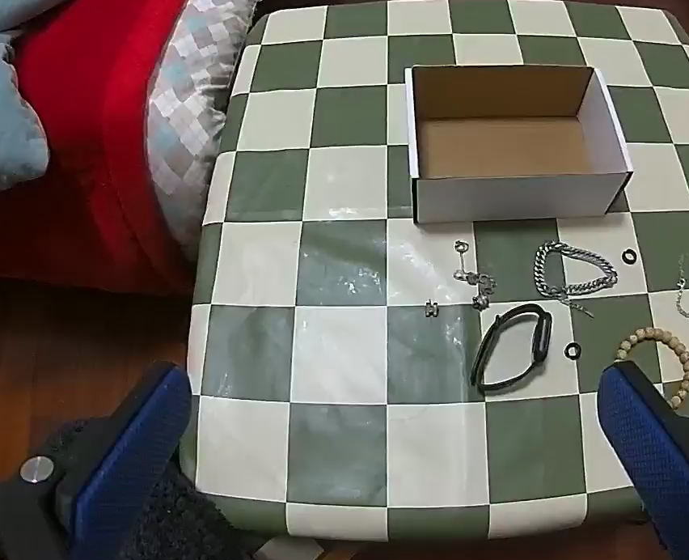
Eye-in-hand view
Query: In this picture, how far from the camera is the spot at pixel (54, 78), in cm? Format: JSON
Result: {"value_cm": 49.5}
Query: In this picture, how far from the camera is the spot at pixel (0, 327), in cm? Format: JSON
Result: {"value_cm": 96.2}
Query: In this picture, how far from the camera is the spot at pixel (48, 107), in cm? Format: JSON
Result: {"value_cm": 48.0}
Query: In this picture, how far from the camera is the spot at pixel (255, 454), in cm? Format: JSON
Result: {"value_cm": 37.3}
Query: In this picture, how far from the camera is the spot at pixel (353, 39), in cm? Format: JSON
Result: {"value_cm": 52.4}
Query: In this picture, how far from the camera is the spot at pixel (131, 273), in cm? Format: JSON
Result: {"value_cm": 65.7}
